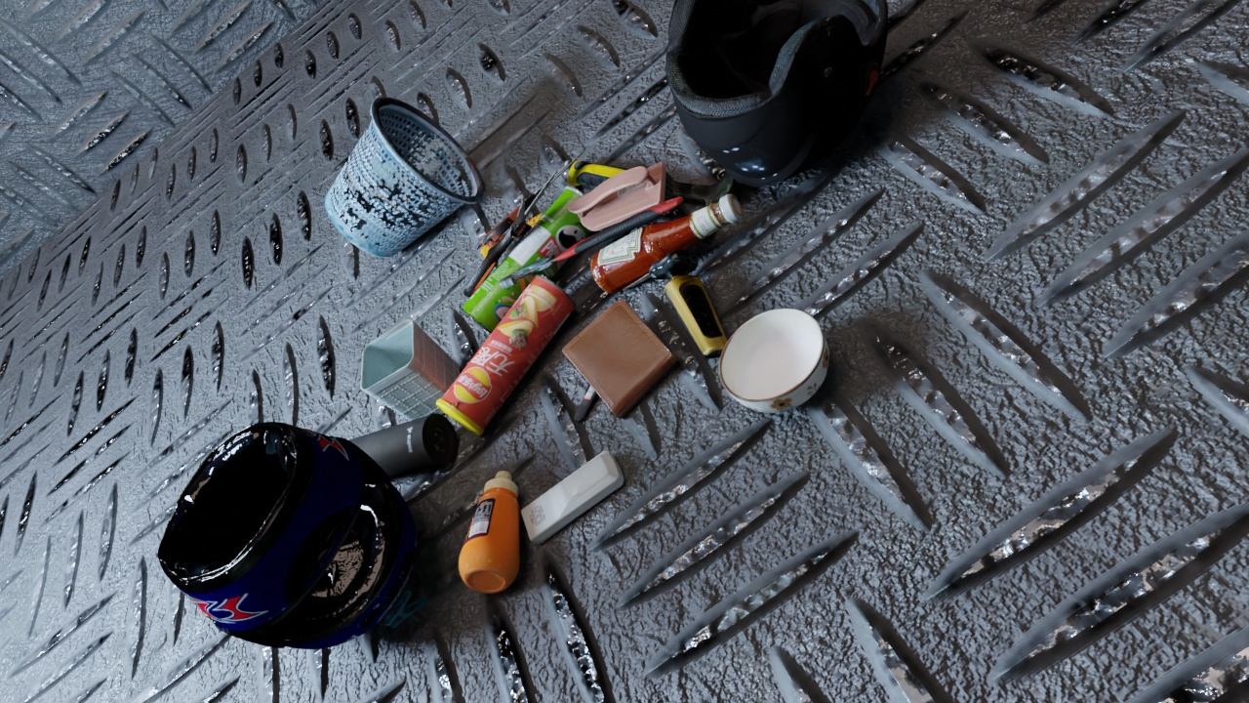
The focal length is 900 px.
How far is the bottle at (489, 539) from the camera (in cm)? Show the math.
Opposite edges: (499, 470), (497, 593)
True size parallel to the image plane ≈ 13.9 cm
Size in pixels = sqrt((499 - 497)^2 + (593 - 470)^2) = 123 px
Distance = focal length * true size / size in pixels = 900 * 13.9 / 123 = 101.7 cm
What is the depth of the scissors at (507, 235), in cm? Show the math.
Opposite edges: (553, 174), (468, 296)
True size parallel to the image plane ≈ 20.8 cm
Size in pixels = sqrt((553 - 468)^2 + (296 - 174)^2) = 149 px
Distance = focal length * true size / size in pixels = 900 * 20.8 / 149 = 125.6 cm
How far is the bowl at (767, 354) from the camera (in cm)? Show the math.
Opposite edges: (720, 360), (829, 360)
True size parallel to the image plane ≈ 11.2 cm
Size in pixels = 829 - 720 = 109 px
Distance = focal length * true size / size in pixels = 900 * 11.2 / 109 = 92.5 cm
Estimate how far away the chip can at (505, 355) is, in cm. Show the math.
Opposite edges: (559, 289), (456, 422)
True size parallel to the image plane ≈ 22.0 cm
Size in pixels = sqrt((559 - 456)^2 + (422 - 289)^2) = 168 px
Distance = focal length * true size / size in pixels = 900 * 22.0 / 168 = 117.9 cm
